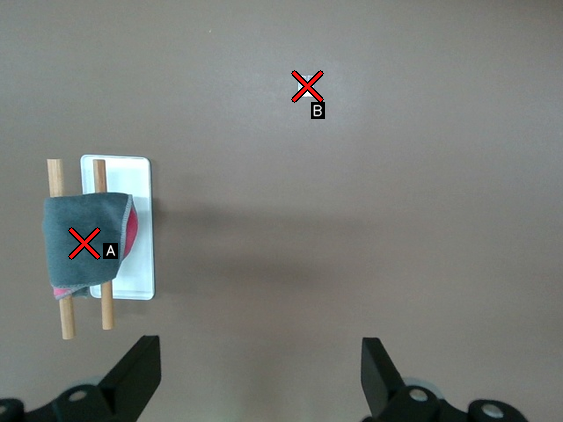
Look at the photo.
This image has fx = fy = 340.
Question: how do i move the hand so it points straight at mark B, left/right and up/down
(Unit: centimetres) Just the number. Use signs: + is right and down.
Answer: (4.5, -22.5)

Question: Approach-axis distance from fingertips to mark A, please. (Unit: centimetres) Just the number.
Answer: 26.7

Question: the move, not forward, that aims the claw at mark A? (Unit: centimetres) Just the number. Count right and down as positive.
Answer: (-24.4, -0.3)

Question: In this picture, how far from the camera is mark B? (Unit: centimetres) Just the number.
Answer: 51.6

